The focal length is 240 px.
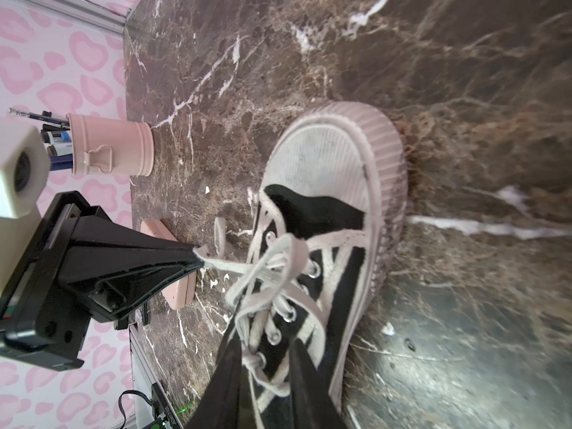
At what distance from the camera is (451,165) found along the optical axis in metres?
0.12

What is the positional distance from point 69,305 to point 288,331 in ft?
0.43

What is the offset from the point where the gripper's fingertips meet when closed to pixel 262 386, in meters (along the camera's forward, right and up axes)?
(0.037, -0.004, -0.037)

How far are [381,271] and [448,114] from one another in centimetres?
7.9

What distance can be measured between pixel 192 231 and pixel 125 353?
599 mm

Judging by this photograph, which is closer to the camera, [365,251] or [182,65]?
[365,251]

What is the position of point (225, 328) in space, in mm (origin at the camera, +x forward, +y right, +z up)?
(288, -75, -130)

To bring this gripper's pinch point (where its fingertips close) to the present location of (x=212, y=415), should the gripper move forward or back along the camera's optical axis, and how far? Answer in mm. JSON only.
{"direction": "back", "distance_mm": 35}

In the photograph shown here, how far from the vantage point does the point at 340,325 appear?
0.426ft

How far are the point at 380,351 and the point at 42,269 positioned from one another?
207mm

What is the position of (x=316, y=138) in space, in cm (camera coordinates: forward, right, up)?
(12.9, 1.6, 3.8)

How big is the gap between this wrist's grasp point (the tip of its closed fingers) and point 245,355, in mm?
47

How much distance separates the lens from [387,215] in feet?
0.40

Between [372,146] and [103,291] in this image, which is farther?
[103,291]

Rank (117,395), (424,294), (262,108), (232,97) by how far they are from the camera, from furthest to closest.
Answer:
(117,395) → (232,97) → (262,108) → (424,294)

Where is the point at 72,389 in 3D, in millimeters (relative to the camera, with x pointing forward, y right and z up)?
(581, -563, -431)

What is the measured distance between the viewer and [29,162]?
0.319 ft

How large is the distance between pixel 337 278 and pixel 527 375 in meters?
0.09

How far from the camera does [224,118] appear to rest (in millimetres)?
253

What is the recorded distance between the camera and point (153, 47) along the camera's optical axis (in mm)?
375

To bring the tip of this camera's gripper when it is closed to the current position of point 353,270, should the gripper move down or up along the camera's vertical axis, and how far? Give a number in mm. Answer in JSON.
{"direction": "up", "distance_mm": 25}

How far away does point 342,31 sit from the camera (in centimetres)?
15.7

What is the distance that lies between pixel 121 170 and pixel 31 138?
1.114 ft

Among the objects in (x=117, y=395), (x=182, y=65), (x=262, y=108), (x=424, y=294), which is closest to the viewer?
(x=424, y=294)

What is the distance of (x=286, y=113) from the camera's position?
0.634ft

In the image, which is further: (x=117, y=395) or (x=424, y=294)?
(x=117, y=395)

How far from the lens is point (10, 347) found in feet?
0.35
